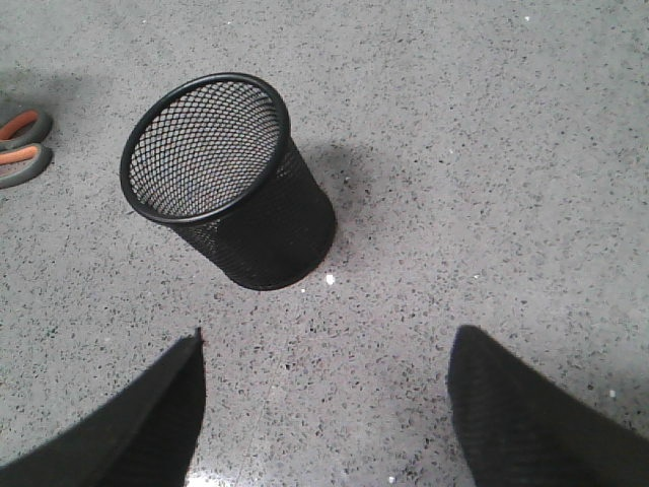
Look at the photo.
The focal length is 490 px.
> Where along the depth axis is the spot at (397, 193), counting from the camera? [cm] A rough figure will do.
Roughly 31 centimetres from the viewpoint.
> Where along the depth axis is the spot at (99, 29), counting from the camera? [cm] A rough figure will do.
Depth: 49 centimetres.
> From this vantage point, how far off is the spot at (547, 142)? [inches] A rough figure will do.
Looks like 12 inches.
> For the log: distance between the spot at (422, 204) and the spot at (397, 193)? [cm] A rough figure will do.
That's roughly 2 centimetres.
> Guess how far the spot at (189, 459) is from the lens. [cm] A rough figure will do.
It's roughly 10 centimetres from the lens.
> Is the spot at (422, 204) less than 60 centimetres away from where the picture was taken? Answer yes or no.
Yes
